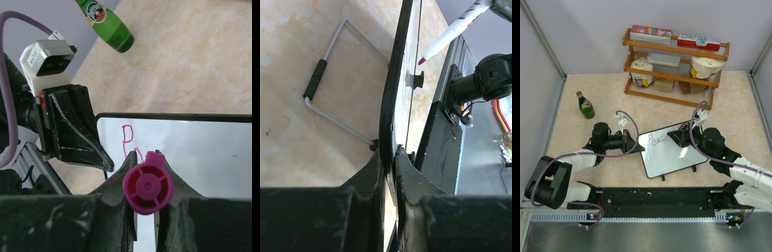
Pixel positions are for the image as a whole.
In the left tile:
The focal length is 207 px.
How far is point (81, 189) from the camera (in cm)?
44.9
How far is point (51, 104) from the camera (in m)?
0.26
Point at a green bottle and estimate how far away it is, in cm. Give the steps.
Position in the image: (106, 24)
Endpoints: (95, 31), (113, 13)
Size in pixels = sqrt((113 - 95)**2 + (31 - 13)**2) = 25 px
Real size ~ 6.2 cm
Distance from the camera = focal length * real size / size in pixels = 207 * 6.2 / 25 = 51.3 cm
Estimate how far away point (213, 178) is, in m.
0.18
